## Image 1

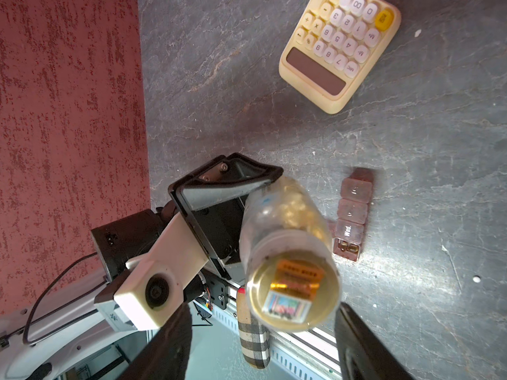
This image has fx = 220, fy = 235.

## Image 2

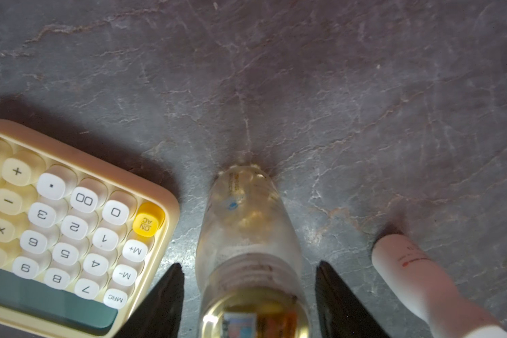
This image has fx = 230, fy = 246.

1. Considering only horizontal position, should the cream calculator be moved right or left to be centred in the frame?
right
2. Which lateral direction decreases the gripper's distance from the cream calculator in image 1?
right
